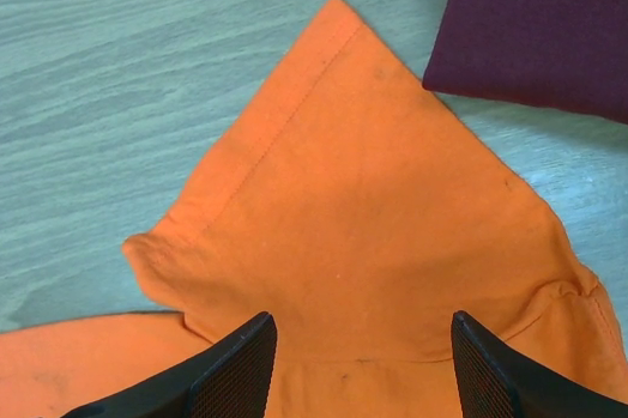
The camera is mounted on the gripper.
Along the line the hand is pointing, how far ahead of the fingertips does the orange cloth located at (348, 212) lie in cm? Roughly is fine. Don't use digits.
Eight centimetres
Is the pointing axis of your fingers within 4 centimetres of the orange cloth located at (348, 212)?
Yep
